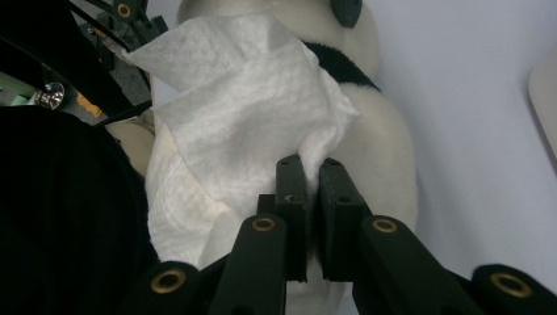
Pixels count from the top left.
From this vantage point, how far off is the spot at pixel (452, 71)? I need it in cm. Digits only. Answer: 23.9
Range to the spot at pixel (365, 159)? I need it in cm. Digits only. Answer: 11.8
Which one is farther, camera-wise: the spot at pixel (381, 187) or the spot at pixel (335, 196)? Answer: spot at pixel (381, 187)
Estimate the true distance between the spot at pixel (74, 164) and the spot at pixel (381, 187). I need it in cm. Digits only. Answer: 34.1
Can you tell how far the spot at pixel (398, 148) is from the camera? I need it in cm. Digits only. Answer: 12.9
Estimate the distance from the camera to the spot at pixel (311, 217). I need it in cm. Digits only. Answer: 9.2
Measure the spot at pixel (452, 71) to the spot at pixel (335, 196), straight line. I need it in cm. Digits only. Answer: 22.4
